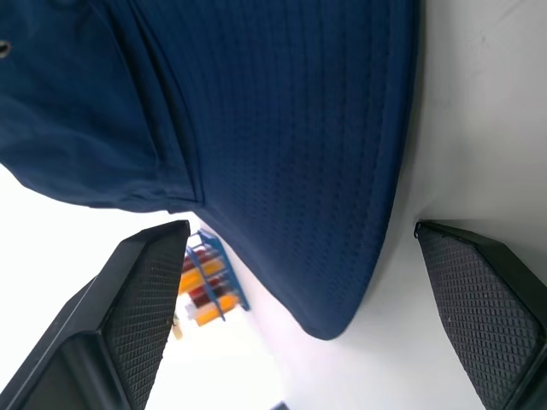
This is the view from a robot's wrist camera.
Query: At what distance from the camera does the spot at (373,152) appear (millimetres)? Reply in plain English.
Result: From where the picture was taken, the spot at (373,152) is about 89 millimetres away.
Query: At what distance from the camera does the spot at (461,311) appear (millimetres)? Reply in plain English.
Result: From where the picture was taken, the spot at (461,311) is about 78 millimetres away.
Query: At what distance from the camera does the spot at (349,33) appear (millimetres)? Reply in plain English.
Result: From where the picture was taken, the spot at (349,33) is about 76 millimetres away.
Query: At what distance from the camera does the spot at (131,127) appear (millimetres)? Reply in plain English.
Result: From where the picture was taken, the spot at (131,127) is about 209 millimetres away.
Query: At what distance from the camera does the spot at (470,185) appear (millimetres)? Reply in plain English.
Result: From where the picture was taken, the spot at (470,185) is about 80 millimetres away.
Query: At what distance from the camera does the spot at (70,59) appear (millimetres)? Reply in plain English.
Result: From where the picture was taken, the spot at (70,59) is about 191 millimetres away.
